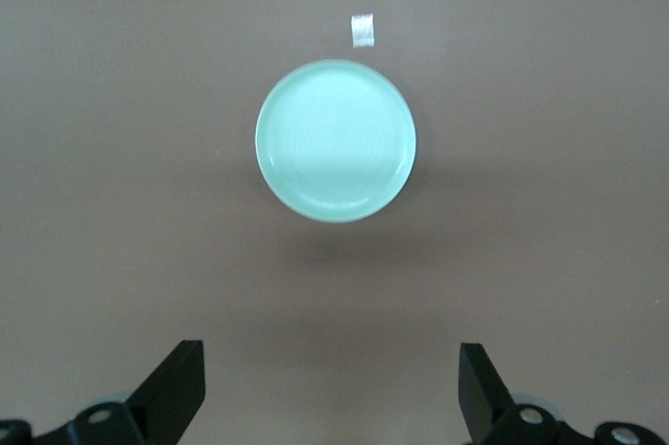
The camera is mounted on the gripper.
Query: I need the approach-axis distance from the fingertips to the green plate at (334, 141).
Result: The approach depth from the fingertips to the green plate at (334, 141) is about 35.8 centimeters.
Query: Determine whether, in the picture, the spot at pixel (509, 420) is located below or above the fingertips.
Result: In the picture, the spot at pixel (509, 420) is below the fingertips.
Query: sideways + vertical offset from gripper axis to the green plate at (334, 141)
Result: The alignment correction needed for the green plate at (334, 141) in the gripper's own frame is 2.2 centimeters to the left and 8.8 centimeters up.
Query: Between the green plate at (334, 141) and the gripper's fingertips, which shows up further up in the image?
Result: In the image, the green plate at (334, 141) appears further up.
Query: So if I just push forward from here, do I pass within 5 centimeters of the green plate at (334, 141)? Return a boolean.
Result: False
